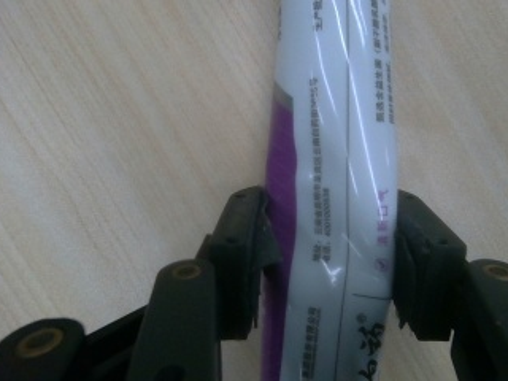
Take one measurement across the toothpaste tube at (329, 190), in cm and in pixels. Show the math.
Physical size ≈ 2.9 cm
Opposite edges: (266, 189), (395, 192)
Apparent size = √((395 - 266)² + (192 - 189)²) = 129 px
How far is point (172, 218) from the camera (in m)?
0.112
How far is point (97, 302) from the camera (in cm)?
11.2
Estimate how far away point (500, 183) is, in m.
0.114
